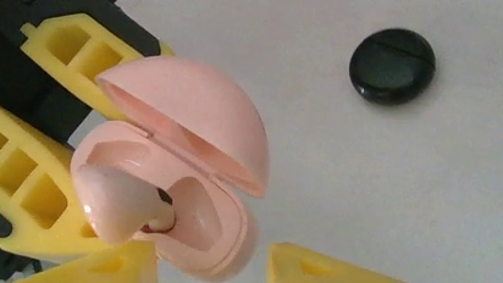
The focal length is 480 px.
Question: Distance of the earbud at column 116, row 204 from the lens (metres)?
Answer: I'd say 0.091 m.

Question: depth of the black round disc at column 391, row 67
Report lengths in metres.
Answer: It's roughly 0.281 m from the lens.

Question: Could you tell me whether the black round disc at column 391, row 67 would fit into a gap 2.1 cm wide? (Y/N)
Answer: N

